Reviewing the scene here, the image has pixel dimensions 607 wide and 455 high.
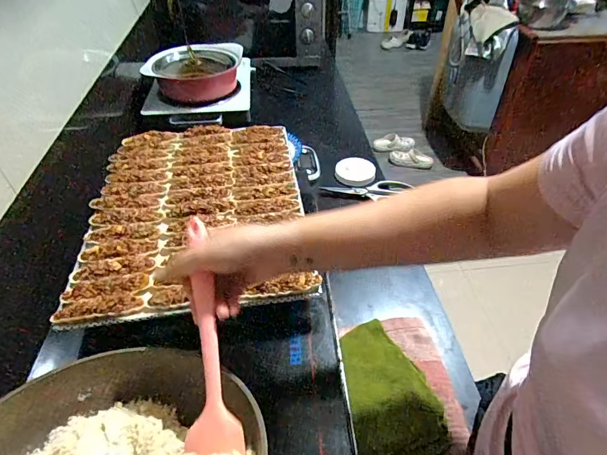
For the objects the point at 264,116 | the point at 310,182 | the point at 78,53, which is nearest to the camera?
the point at 310,182

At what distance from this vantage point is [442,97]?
1982 millimetres

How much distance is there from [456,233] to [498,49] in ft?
5.709

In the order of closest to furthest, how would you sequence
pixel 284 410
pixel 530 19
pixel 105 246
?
1. pixel 284 410
2. pixel 105 246
3. pixel 530 19

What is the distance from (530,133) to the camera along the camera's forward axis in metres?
2.098

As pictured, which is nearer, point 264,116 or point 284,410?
point 284,410

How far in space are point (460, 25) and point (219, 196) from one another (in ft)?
6.216

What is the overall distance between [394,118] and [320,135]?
155.8 centimetres

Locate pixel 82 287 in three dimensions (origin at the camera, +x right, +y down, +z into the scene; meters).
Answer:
(-0.279, 0.075, 0.493)

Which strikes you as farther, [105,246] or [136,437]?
[105,246]

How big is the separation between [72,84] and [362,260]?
1.103 m

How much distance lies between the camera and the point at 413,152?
2377 millimetres

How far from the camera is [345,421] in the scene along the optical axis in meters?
0.482

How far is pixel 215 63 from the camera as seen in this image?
45.27 inches

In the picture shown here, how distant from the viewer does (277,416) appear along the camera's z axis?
478 millimetres

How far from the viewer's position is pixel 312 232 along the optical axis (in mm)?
374

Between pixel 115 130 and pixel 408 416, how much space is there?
954mm

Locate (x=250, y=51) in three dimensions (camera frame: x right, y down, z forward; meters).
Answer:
(-0.202, -0.678, 1.497)

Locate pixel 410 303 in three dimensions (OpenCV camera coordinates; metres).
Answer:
(0.173, 0.123, 0.633)

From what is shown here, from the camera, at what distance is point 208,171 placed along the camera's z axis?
0.676 metres

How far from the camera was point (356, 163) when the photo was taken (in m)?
0.899

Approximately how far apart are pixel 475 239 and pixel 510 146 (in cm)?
209.1

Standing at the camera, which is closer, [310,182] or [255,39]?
[310,182]
